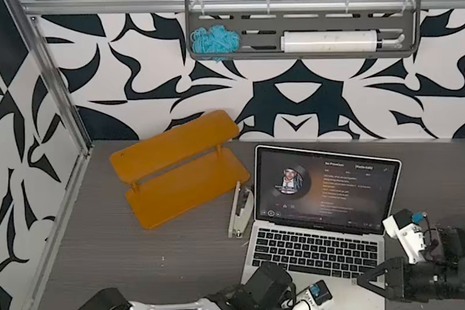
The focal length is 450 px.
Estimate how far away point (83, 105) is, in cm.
116.2
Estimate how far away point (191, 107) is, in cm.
115.9
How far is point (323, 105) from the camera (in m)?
1.17
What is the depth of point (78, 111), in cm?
117.7
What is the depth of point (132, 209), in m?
1.07
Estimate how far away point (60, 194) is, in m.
1.17
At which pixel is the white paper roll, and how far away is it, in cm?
(354, 44), 91.5 cm
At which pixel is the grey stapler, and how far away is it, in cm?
(243, 199), 107.6 cm
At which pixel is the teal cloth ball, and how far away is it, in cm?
(218, 42), 92.2 cm
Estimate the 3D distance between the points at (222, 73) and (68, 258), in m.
0.56
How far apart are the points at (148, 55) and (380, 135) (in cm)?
65.0
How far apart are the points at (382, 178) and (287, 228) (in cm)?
24.6
